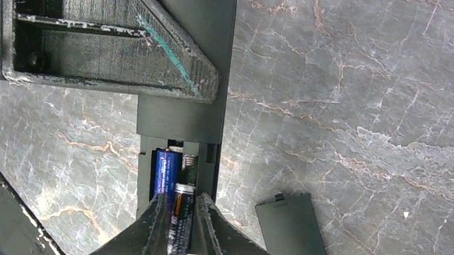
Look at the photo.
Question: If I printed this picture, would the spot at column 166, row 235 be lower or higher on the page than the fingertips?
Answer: Lower.

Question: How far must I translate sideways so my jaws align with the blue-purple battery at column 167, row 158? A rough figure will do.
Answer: Left by 7 mm.

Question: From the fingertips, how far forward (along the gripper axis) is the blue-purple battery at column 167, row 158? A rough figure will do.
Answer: 15 mm.

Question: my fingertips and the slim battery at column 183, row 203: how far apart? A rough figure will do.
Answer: 3 mm.

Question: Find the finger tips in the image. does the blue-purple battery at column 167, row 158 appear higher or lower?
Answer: Higher.

